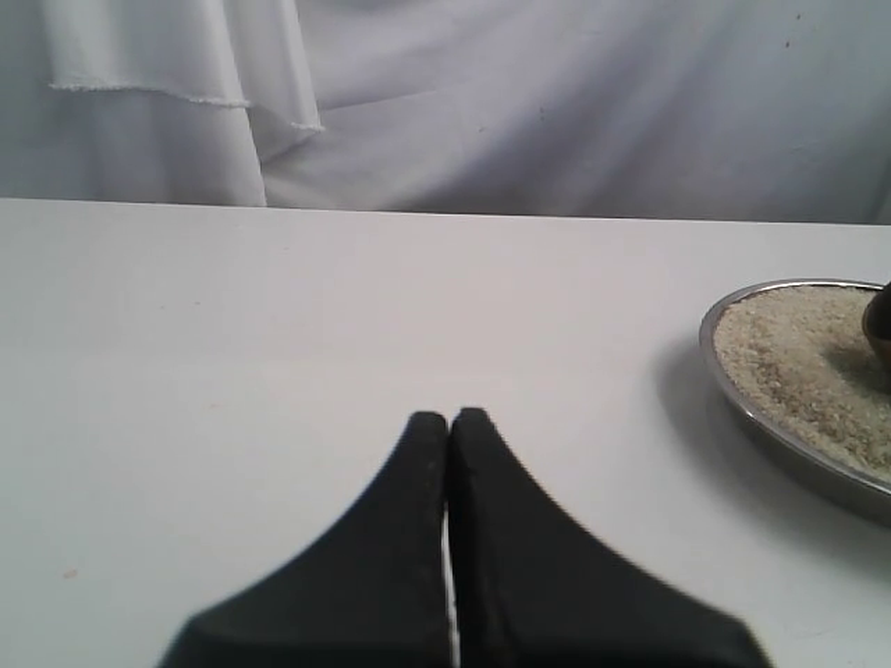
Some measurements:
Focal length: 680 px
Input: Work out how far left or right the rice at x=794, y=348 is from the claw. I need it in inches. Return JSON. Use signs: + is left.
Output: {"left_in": -8.7}
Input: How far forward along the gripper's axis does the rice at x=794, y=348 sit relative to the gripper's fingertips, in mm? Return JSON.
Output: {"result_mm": 300}
